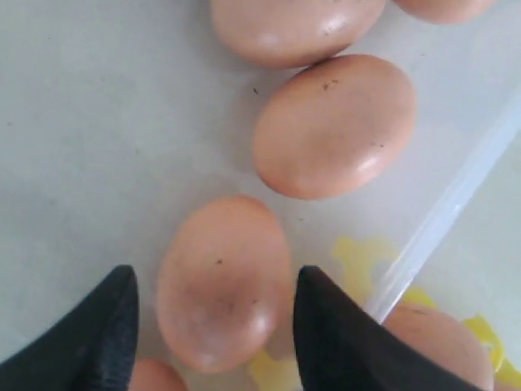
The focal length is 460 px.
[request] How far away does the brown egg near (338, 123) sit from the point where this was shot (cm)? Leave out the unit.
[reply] 13.1
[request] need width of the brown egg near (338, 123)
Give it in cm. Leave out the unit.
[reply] 5.1
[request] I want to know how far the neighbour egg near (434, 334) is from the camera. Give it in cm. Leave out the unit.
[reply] 13.3
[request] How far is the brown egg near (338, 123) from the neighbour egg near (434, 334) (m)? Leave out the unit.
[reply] 0.067
